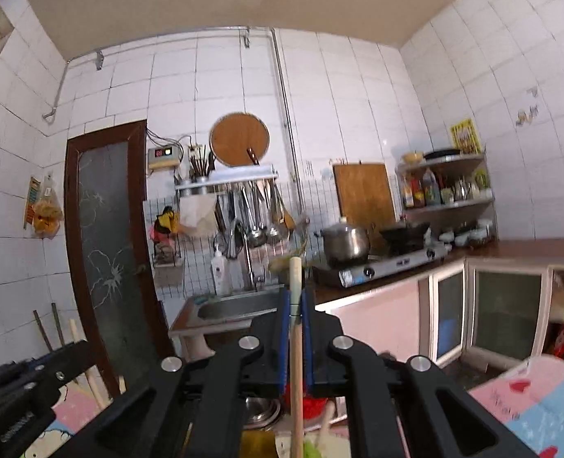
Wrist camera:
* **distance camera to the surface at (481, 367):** 979 millimeters
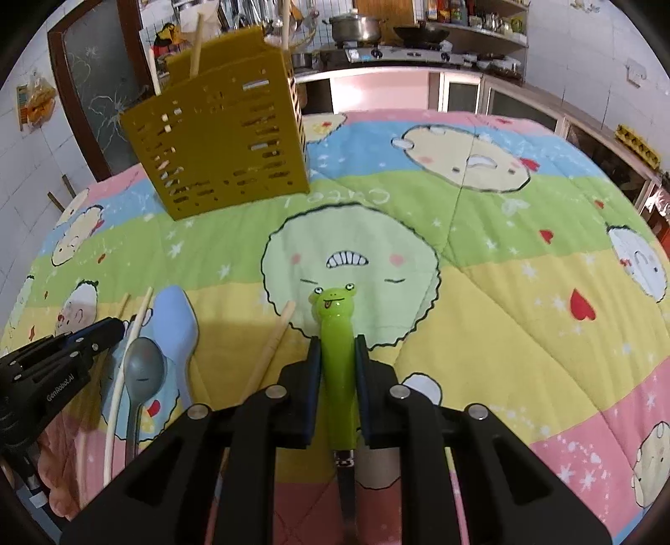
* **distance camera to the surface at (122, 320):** 155 millimeters
